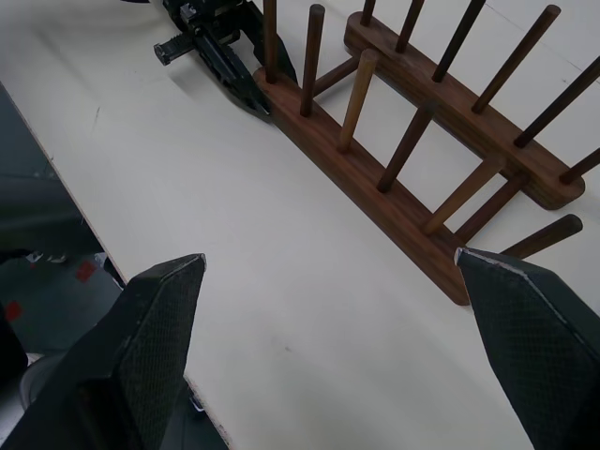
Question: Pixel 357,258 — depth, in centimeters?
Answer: about 23.0 cm

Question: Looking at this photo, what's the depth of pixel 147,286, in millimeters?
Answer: about 75 mm

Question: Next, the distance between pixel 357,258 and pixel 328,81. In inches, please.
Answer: about 5.5 in

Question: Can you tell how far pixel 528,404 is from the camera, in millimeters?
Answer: about 73 mm

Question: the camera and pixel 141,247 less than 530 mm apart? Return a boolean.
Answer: true

